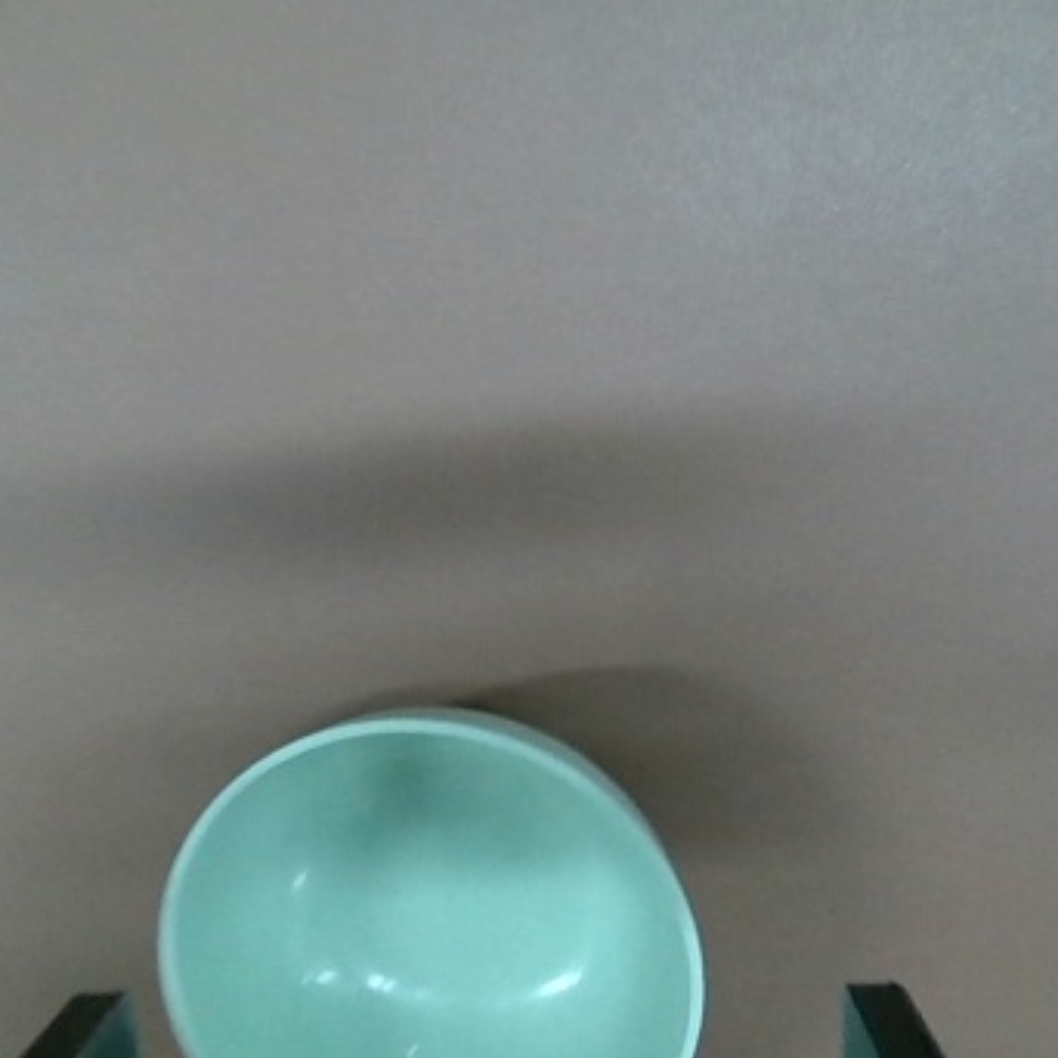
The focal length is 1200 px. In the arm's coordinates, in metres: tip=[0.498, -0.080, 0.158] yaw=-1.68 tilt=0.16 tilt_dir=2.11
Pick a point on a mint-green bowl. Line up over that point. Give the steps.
Mint-green bowl: pixel (431, 957)
Spot straight below the gripper: (602, 669)
Offset right in the picture ≈ -0.049 m
Offset up in the picture ≈ -0.086 m
Picture right, in the arm's axes = (cos(yaw), sin(yaw)) = (cos(-1.68), sin(-1.68)) = (-0.109, -0.994)
Picture up, in the arm's axes = (-sin(yaw), cos(yaw)) = (0.994, -0.109)
Move = offset right × picture right + offset up × picture up = -0.049 × (-0.109, -0.994) + (-0.086) × (0.994, -0.109) = (-0.080, 0.058) m
New position = tip + move = (0.498, -0.080) + (-0.080, 0.058) = (0.418, -0.022) m
Distance to move = √((-0.080)² + 0.058²) = 0.099 m
Lined up to begin with (within 0.02 m)? 0.099 ≥ 0.02, so no
